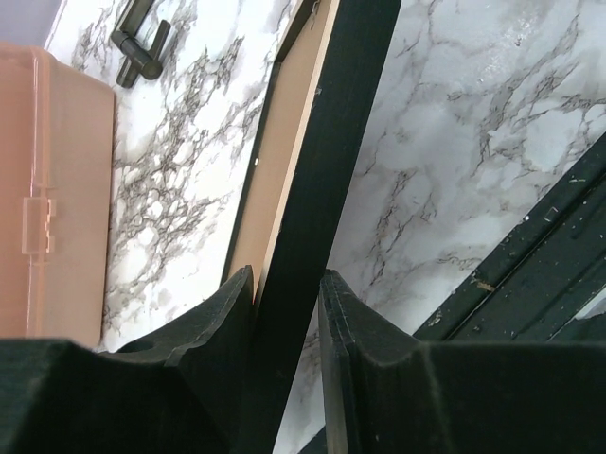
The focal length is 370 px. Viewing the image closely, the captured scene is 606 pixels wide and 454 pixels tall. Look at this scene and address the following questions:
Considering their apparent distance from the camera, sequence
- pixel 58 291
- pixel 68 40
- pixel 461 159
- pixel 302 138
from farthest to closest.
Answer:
1. pixel 68 40
2. pixel 58 291
3. pixel 461 159
4. pixel 302 138

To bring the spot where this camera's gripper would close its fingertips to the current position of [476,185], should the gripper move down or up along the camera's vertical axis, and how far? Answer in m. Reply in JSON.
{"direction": "up", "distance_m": 0.063}

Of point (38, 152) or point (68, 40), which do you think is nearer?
point (38, 152)

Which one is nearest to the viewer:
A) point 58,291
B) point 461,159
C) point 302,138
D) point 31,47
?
point 302,138

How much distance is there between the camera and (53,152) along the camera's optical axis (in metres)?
0.452

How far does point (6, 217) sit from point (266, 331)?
1.463 feet

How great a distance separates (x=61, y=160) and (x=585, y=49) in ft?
1.884

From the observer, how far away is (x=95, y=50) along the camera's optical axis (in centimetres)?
55.9

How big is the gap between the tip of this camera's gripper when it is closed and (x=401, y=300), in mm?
273

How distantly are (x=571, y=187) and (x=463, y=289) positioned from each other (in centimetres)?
13.3

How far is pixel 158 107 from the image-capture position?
1.684 feet

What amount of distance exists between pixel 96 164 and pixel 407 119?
424 millimetres

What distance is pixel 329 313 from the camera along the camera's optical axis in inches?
3.78

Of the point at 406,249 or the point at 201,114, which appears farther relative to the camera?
the point at 201,114

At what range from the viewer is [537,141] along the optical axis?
337 mm

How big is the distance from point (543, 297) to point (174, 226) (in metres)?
0.442

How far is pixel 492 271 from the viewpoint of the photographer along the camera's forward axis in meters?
0.359

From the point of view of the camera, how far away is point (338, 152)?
0.123m

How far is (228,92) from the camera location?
18.33 inches

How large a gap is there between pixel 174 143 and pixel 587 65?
1.520ft

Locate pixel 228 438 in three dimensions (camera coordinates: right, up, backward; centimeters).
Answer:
(-1.9, -5.0, -8.9)

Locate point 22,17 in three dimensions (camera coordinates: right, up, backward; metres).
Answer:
(-0.438, 0.331, -0.569)

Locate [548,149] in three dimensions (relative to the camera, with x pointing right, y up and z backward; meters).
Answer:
(0.221, 0.074, -0.334)

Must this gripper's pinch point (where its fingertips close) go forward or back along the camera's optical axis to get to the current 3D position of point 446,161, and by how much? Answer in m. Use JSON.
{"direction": "forward", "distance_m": 0.219}

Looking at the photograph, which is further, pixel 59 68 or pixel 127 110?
pixel 127 110

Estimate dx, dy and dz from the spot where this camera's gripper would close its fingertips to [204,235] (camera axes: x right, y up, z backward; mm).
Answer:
(-127, 13, -343)

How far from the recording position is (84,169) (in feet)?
1.640
